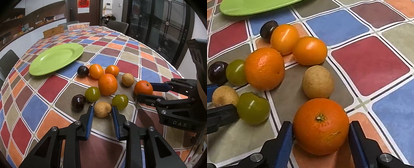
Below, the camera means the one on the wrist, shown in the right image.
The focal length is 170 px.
Of point (370,18) and point (266,157), the more distant from the viewpoint is point (370,18).
Comparing how far point (250,2) and point (409,46) are from the camera, the nearer is point (409,46).
distance from point (376,10) to point (370,18) is roughly 0.030 m
The distance separating point (266,157) and point (250,2) is roughly 0.309 m.
The depth at point (376,10) is 0.237 m.
